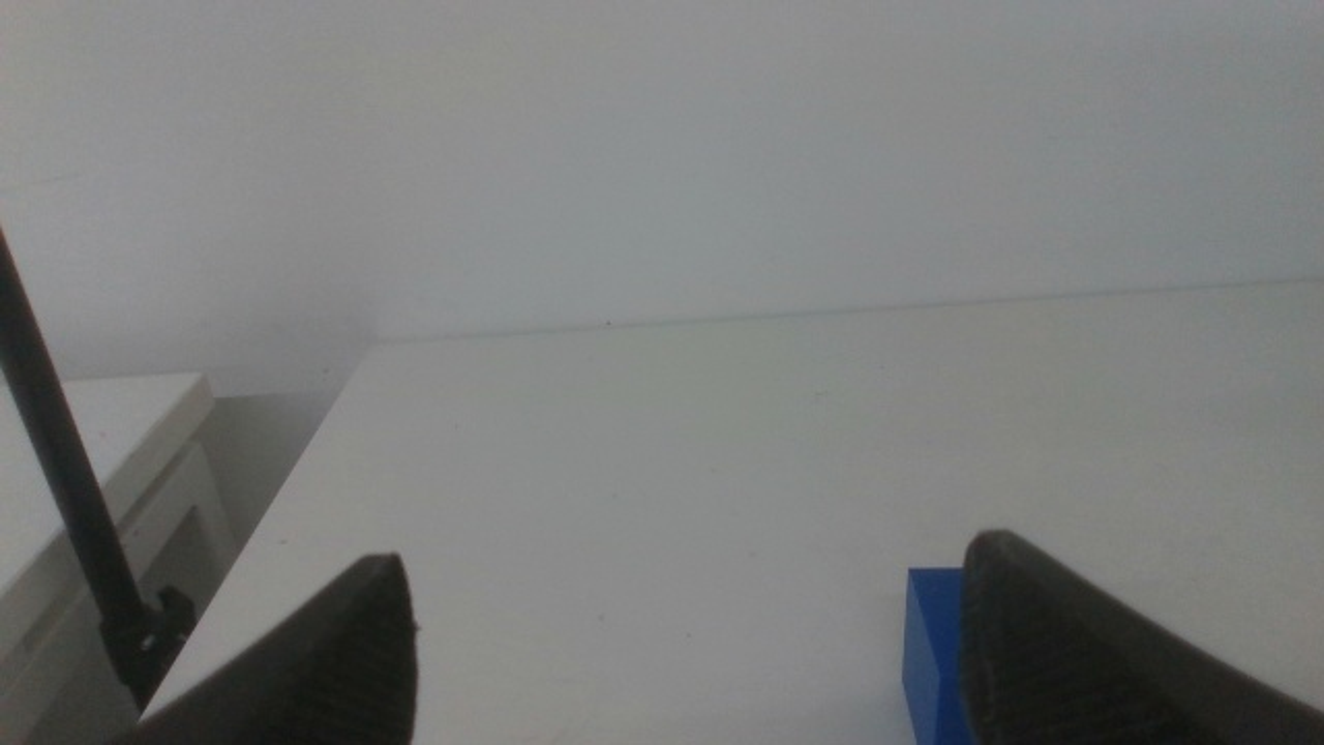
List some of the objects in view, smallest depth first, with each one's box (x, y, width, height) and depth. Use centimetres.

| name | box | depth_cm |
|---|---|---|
| blue box | [902, 569, 70, 176] | 29.8 |
| black metal pole | [0, 230, 194, 476] | 44.7 |
| white cabinet | [0, 375, 236, 370] | 57.0 |

